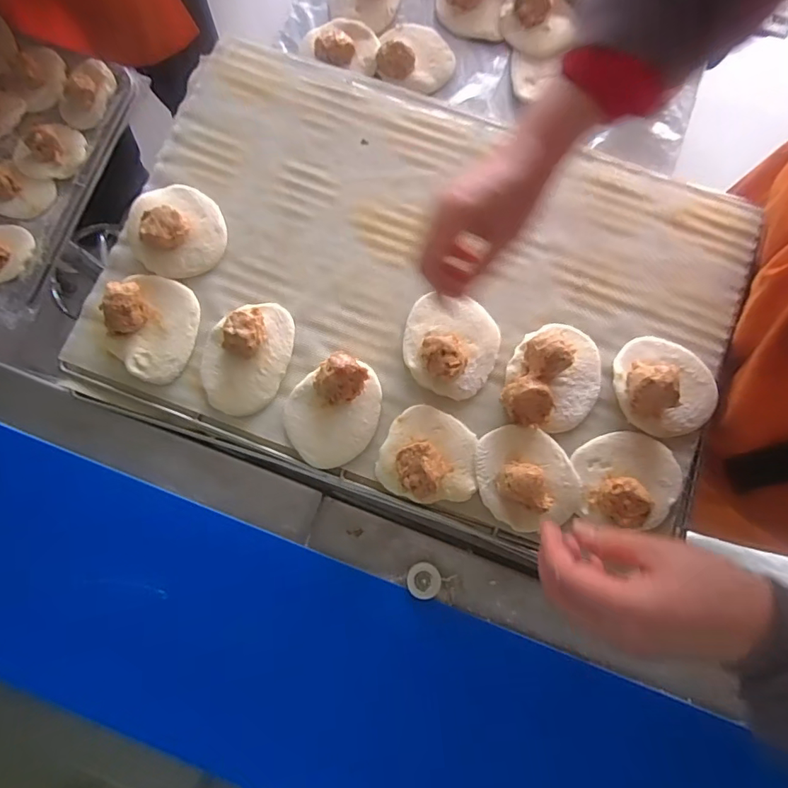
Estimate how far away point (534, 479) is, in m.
0.408
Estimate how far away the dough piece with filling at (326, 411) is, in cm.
43.9
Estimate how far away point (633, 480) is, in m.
0.414
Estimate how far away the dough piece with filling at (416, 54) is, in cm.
56.9
